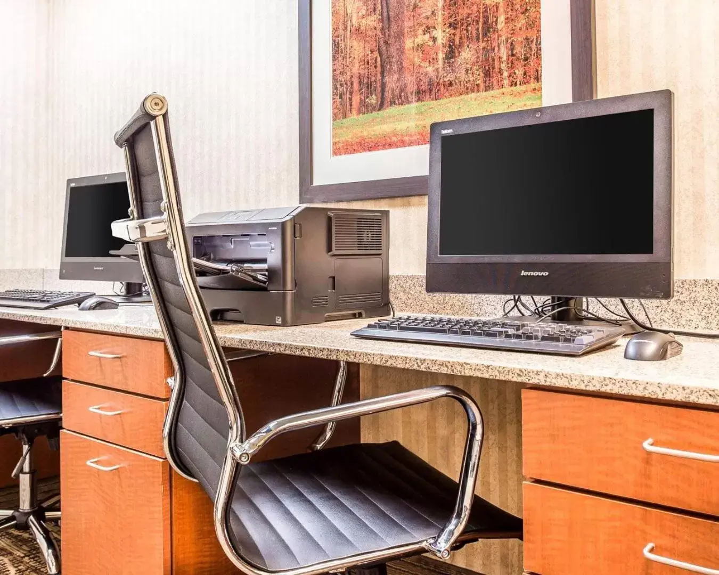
Guess how far the black keyboard at 494,333 is from the lens.

1.68m

how far between the black keyboard at 494,333 and the gray computer mouse at 652,346

0.26m

For this image, determine the depth of the black laser printer.

2.09m

